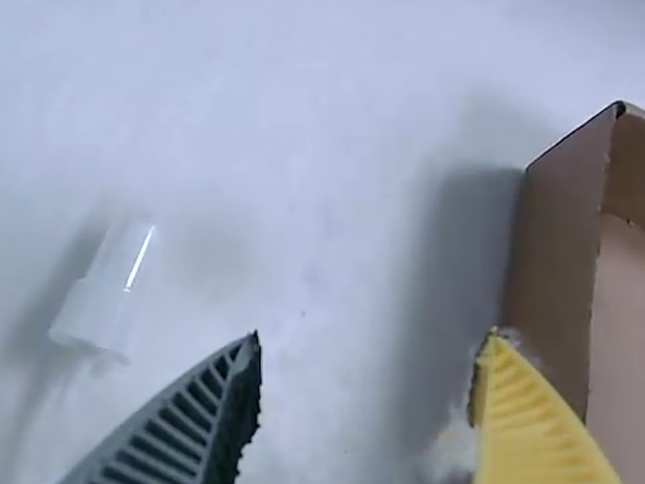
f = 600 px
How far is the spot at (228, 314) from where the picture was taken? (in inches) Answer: 7.5 in
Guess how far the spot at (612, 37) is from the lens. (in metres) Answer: 0.306 m
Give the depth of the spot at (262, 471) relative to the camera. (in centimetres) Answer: 17.6 cm
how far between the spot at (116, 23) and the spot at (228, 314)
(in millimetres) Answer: 116 mm
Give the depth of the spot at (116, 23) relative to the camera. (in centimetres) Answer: 22.0 cm
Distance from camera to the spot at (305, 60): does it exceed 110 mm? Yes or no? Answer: yes
